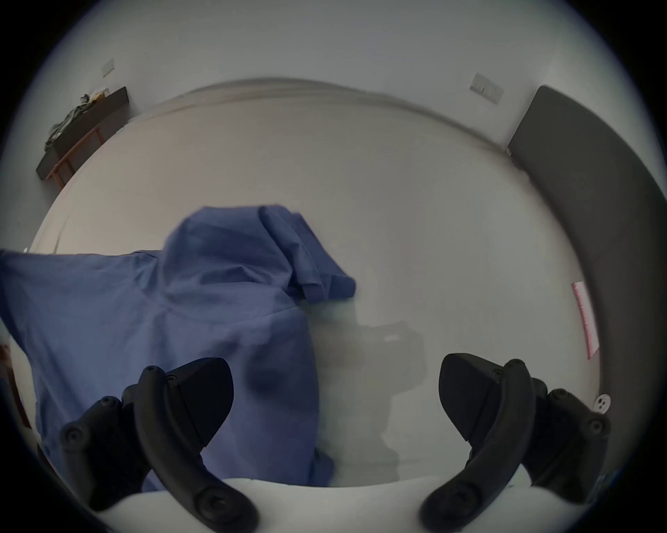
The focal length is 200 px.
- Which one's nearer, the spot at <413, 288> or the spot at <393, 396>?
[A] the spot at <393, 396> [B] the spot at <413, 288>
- A
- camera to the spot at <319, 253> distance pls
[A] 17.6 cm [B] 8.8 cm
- A
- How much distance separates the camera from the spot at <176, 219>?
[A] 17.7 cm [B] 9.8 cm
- A
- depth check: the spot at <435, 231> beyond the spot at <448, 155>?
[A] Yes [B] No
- B
